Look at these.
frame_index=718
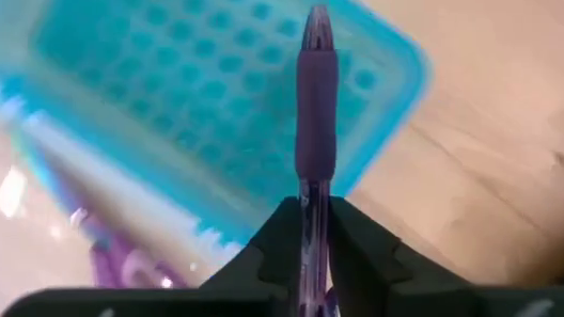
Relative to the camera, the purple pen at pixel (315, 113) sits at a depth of 8.8 centimetres.
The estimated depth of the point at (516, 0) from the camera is 17.1 centimetres.
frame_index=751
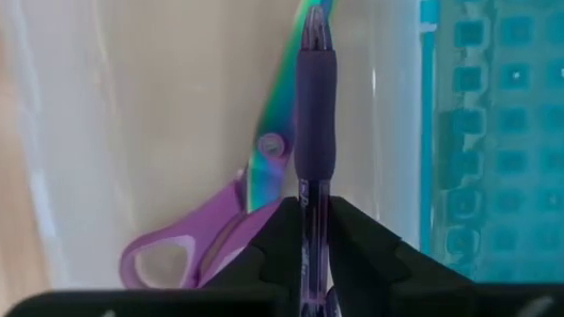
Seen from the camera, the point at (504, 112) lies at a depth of 13.3 centimetres.
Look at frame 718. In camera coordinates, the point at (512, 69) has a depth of 17.7 centimetres.
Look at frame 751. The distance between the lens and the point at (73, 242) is 16.6 centimetres.
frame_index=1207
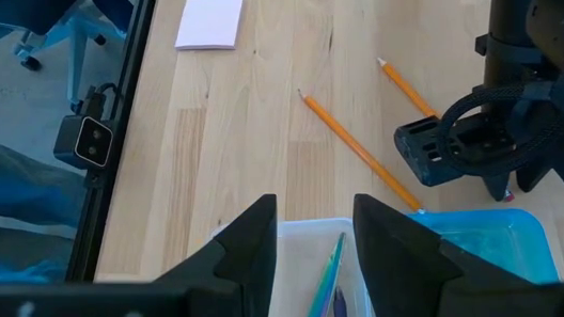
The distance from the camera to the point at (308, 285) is 30.5 centimetres.
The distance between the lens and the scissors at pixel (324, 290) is 29.7 centimetres.
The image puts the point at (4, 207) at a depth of 86.8 centimetres.
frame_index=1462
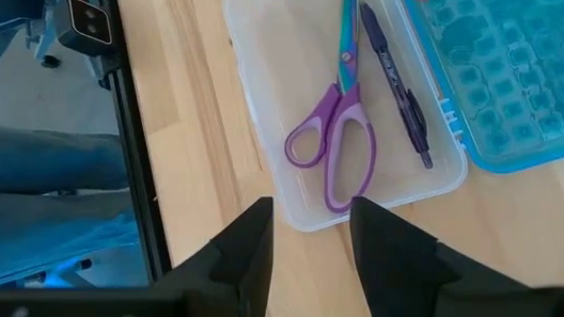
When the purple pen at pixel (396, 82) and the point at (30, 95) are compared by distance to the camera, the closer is the purple pen at pixel (396, 82).
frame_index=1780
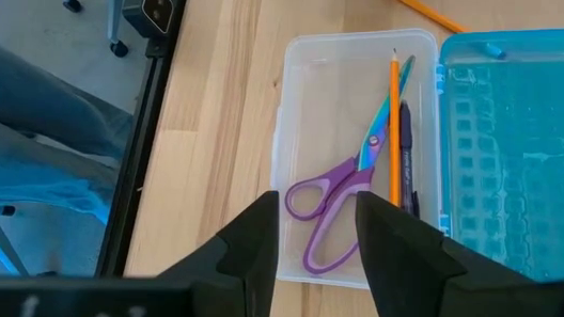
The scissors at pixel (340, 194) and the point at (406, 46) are 16.3 centimetres apart.
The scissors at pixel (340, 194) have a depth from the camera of 30.0 centimetres.
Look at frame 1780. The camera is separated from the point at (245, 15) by 38.6 centimetres.
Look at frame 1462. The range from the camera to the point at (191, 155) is 33.6 centimetres.
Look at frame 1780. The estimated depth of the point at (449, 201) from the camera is 28.5 centimetres.
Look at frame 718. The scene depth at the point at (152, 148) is 21.0 centimetres.
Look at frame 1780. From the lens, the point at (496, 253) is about 27.0 centimetres away.
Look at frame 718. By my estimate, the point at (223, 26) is 18.9 centimetres from the camera.
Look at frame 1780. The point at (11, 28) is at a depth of 154.3 centimetres.
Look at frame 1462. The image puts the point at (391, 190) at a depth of 26.6 centimetres.
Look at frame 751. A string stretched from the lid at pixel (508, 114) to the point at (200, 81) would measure 12.2 centimetres.
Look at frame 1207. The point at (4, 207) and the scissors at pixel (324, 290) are 93.2 centimetres apart.
